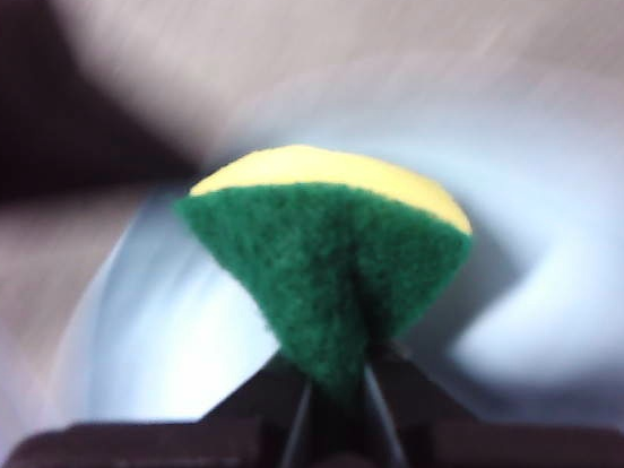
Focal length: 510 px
I'd like the distance from the camera to the point at (270, 310). (Unit: centimeters) A rough figure will do.

~10 centimeters

What's the range from the camera to the point at (271, 156), in centimeters? A rough figure will do.

~11 centimeters

depth from camera for the point at (465, 226)
(Unit: centimeters) A rough figure will do.

~11 centimeters

I want the one farther from the camera, the point at (501, 351) or the point at (383, 219).

the point at (501, 351)

Compute the depth of the point at (495, 29) in camera coordinates. (Unit: centimeters) A rough figure will do.

~39 centimeters

Work out how far the point at (311, 397) is from the camera's viewpoint. (Unit: centimeters) A rough figure will do.

~9 centimeters

